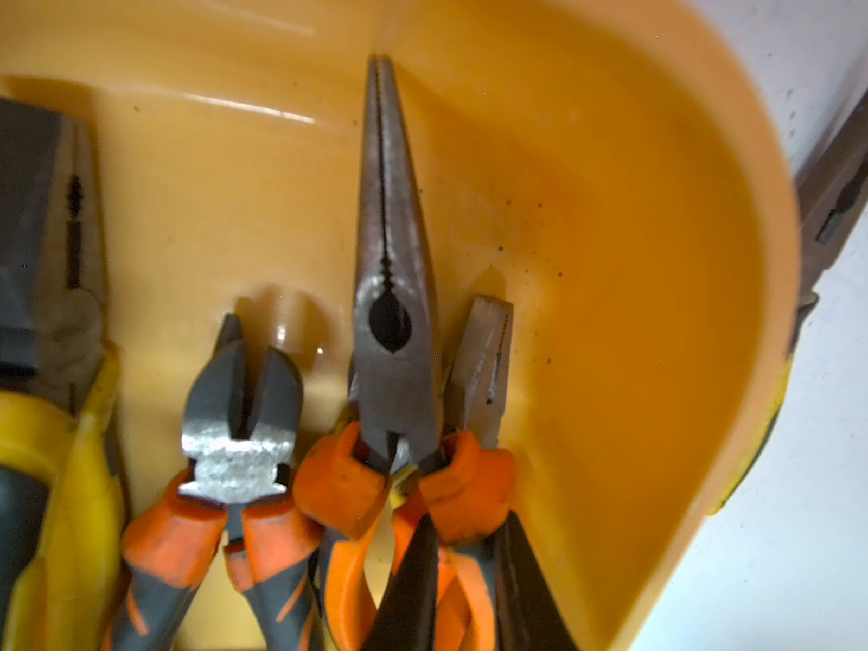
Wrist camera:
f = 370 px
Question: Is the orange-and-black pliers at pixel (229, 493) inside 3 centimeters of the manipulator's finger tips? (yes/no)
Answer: no

